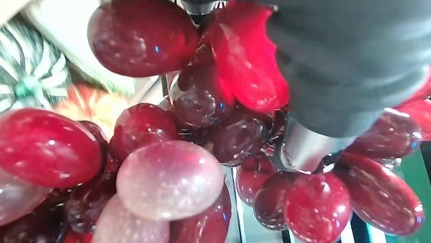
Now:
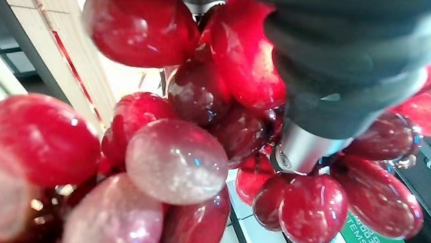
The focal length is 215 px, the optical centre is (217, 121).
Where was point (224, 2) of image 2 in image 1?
moved
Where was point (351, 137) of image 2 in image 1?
on the gripper
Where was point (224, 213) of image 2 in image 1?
on the gripper
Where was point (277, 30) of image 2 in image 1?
on the gripper
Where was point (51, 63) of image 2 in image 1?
out of view
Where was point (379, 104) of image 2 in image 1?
on the gripper
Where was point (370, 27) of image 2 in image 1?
on the gripper
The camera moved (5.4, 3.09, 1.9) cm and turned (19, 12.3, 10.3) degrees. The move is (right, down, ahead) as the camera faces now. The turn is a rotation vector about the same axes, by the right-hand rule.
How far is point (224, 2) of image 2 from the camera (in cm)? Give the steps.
Same point in image 1: it moved, so can't triangulate
Estimated depth: about 7.9 cm
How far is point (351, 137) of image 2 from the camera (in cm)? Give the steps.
Same point in image 1: it moves with the camera, so can't triangulate
Estimated depth: about 6.7 cm
